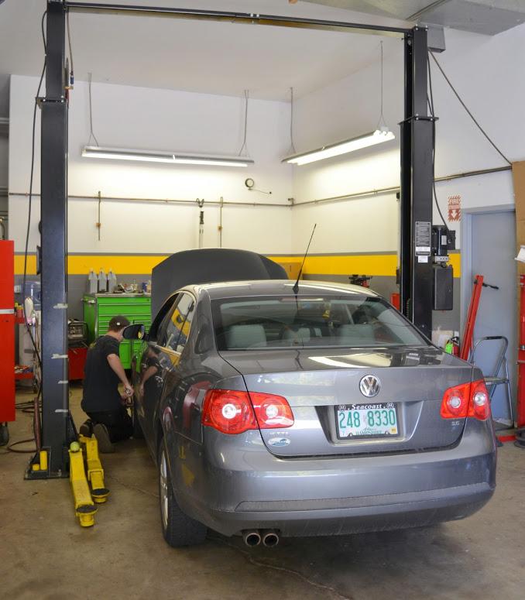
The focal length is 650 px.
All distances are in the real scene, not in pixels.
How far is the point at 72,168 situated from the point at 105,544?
725 cm

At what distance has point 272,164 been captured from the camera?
10711mm

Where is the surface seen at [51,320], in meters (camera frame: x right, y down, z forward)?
(-1.49, 0.15, 4.58)

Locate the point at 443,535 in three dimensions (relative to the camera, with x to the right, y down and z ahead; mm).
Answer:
(975, 1269, 3488)

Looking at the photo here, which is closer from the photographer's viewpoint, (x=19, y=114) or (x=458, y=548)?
(x=458, y=548)

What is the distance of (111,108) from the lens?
9.69 metres

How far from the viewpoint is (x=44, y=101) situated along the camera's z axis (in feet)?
15.0

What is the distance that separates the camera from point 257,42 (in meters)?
7.72

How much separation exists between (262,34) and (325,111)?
2477 millimetres

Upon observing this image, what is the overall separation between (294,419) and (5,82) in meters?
8.69

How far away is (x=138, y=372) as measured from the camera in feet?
15.4

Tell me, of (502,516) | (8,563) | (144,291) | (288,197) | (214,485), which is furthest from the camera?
(288,197)

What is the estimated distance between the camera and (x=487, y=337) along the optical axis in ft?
20.1

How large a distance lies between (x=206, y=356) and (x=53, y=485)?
2032mm

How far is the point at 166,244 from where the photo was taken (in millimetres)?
10078

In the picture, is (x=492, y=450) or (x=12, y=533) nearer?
(x=492, y=450)

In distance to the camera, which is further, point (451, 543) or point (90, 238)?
point (90, 238)

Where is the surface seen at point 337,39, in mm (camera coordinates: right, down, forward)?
(888, -3068, 7609)

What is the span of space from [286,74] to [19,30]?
11.6 feet

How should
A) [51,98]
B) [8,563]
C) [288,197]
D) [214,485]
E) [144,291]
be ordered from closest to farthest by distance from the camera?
[214,485]
[8,563]
[51,98]
[144,291]
[288,197]

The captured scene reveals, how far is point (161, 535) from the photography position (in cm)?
347

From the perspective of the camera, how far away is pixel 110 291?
910 cm

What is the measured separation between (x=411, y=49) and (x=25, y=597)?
4.66m
